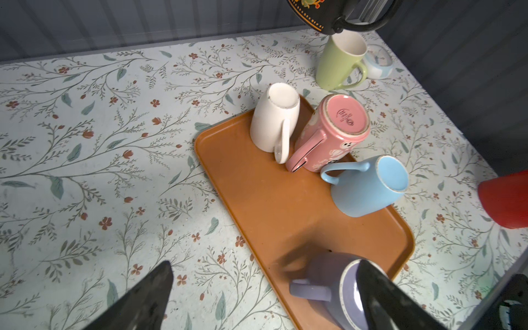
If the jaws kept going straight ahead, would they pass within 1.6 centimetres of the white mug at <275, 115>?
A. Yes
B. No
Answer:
B. No
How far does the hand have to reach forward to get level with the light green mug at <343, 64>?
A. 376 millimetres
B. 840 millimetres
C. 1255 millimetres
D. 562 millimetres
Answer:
A. 376 millimetres
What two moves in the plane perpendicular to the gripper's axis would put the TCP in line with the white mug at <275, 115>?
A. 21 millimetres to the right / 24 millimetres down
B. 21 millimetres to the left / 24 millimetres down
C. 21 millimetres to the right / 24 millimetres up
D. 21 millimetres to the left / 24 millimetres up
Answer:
C. 21 millimetres to the right / 24 millimetres up
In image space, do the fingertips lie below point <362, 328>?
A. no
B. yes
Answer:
A. no
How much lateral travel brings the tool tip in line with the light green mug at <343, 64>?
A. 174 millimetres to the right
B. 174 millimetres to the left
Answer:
A. 174 millimetres to the right
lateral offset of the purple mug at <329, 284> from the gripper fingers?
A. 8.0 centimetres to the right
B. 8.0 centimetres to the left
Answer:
A. 8.0 centimetres to the right
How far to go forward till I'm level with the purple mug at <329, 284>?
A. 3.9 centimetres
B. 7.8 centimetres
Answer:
B. 7.8 centimetres
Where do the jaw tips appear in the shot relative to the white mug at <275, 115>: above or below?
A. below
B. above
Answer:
A. below
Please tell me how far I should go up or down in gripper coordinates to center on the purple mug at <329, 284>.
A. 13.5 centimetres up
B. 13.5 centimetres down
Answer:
B. 13.5 centimetres down
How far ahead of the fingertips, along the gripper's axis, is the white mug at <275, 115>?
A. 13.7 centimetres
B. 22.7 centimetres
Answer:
B. 22.7 centimetres
